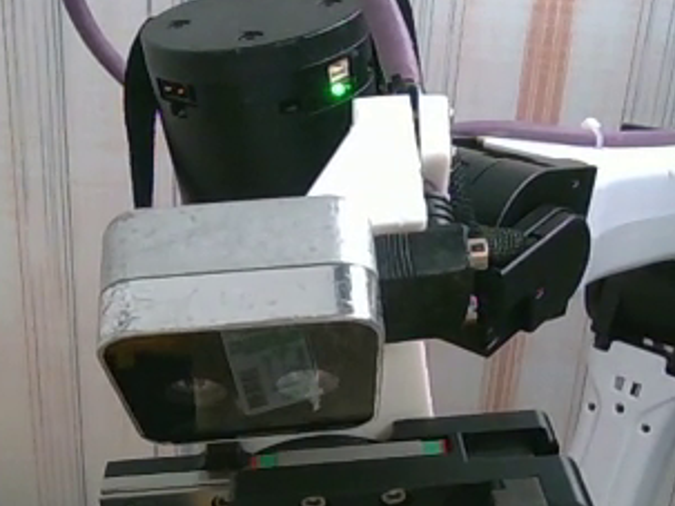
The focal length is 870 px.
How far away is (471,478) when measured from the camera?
0.16 metres

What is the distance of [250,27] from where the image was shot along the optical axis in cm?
20.7

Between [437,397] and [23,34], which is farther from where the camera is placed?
[437,397]

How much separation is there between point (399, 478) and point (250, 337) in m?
0.06

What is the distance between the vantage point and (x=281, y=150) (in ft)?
0.67

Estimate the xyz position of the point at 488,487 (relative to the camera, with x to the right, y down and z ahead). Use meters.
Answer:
(0.029, 0.045, 0.163)

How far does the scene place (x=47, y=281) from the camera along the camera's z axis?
804 mm

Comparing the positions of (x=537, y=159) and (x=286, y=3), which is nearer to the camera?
(x=286, y=3)

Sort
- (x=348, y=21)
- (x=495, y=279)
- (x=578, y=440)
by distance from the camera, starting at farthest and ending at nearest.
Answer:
(x=578, y=440)
(x=495, y=279)
(x=348, y=21)

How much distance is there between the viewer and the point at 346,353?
0.13 m

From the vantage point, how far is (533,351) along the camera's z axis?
814 millimetres

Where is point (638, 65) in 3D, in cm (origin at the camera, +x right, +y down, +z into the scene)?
(25.2, -15.6, 73.7)

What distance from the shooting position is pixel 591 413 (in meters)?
0.51

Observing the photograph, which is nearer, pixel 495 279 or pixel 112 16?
pixel 495 279

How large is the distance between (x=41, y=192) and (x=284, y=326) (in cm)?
70.5

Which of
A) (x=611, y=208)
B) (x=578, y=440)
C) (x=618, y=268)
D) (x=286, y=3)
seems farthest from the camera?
(x=578, y=440)

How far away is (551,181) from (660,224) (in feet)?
0.46

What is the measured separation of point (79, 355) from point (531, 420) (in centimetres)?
70.7

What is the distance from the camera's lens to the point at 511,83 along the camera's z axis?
0.74 meters

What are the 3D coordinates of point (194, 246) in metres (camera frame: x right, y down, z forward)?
(-0.021, -0.001, 0.127)

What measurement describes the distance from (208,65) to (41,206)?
634 millimetres

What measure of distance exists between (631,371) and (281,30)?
1.193 ft

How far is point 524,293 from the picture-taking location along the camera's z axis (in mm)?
271
